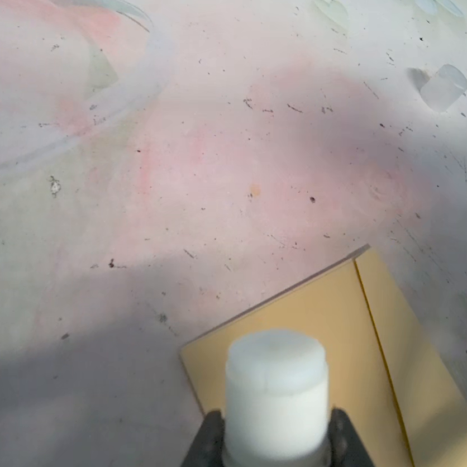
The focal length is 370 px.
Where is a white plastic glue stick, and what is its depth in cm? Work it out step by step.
Location: (278, 453)
Edge pixels: (225, 421), (328, 421)
Size in the image = 328 - 225 = 103 px
True size ≈ 2.1 cm
Depth = focal length * true size / size in the image = 370 * 2.1 / 103 = 7.5 cm
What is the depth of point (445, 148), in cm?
28.2
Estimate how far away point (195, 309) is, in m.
0.14
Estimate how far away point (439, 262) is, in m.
0.22
